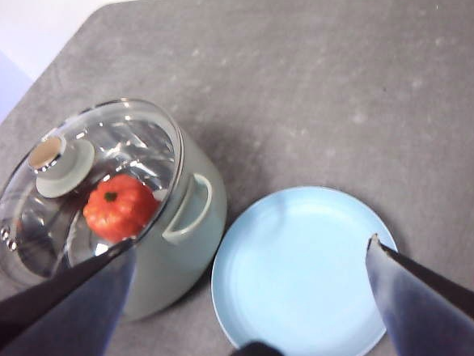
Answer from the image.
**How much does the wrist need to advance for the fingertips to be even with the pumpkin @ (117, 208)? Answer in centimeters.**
Approx. 24.6 centimeters

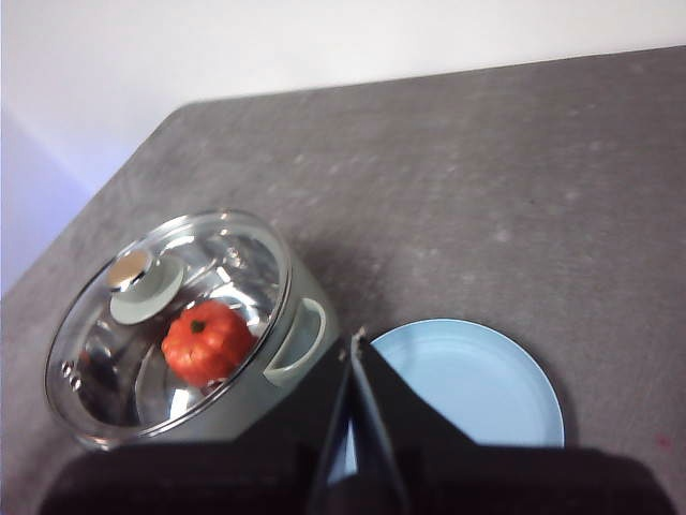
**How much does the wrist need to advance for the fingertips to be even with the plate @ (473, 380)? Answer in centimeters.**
Approx. 24.7 centimeters

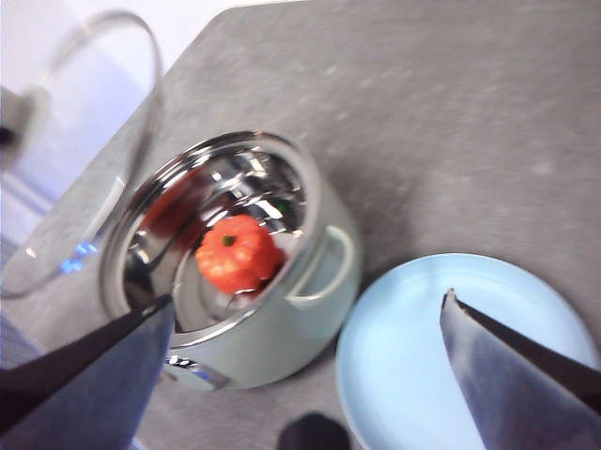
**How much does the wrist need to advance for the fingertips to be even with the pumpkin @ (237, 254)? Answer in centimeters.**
Approx. 24.0 centimeters

